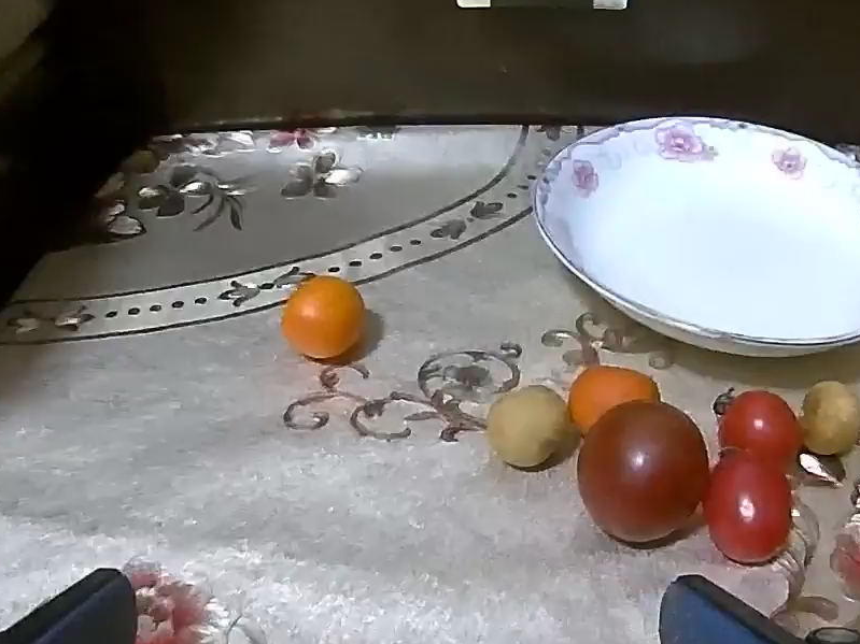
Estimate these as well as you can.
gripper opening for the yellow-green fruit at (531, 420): 27 mm
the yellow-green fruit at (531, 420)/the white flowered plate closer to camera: the yellow-green fruit
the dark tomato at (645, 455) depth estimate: 226 mm
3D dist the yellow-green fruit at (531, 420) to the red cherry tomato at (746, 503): 75 mm
